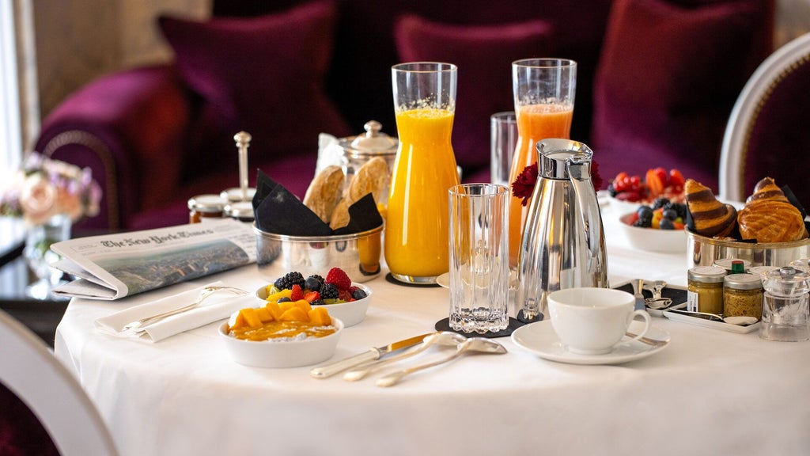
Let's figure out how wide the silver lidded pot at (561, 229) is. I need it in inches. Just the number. 3.3
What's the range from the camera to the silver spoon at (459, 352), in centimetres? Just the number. 153.8
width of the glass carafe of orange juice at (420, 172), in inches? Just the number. 3.0
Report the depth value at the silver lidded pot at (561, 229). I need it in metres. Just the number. 1.627
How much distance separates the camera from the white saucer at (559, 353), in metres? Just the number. 1.527
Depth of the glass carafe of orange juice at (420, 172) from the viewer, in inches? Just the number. 70.9
